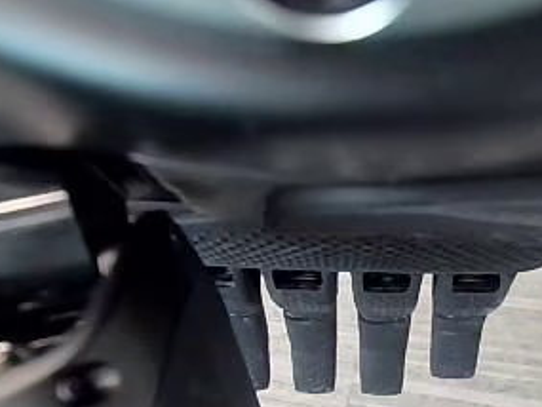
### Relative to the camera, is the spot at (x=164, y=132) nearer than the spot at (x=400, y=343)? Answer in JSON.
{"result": true}

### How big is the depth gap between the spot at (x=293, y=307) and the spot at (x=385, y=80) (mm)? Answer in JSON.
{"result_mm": 77}

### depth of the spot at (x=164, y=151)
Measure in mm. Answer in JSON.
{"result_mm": 67}

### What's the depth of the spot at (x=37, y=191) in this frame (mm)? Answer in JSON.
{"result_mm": 66}

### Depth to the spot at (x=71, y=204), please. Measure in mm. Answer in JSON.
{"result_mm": 65}

